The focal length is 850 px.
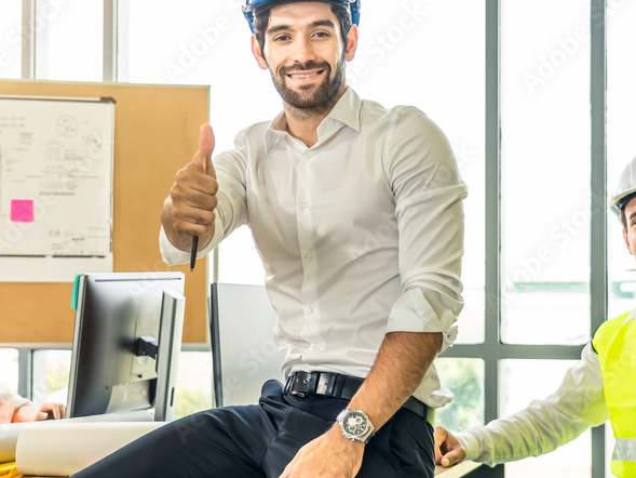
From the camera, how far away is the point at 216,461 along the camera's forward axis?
1.57 meters

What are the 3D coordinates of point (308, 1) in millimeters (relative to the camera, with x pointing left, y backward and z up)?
(20, -1754, 487)

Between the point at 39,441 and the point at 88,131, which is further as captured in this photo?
the point at 88,131

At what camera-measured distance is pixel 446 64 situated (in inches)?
147

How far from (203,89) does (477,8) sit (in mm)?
1240

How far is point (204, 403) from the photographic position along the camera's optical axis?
152 inches

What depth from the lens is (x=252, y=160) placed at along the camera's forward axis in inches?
72.8

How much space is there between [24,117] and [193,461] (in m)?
2.52

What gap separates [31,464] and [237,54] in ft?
8.50

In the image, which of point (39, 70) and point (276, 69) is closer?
point (276, 69)

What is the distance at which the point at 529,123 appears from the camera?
3637 millimetres

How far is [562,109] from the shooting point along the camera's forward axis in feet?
11.8

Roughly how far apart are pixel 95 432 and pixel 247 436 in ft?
1.13

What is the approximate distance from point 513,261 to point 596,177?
48 cm

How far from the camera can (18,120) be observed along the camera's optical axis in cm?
365

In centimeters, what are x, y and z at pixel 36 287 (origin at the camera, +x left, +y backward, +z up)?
(121, -363, -21)

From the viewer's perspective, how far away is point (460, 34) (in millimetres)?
3718

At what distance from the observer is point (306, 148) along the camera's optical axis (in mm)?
1790

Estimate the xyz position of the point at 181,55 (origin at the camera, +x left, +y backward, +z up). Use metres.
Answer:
(0.64, -3.98, 0.86)

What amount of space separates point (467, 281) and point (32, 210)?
6.19ft
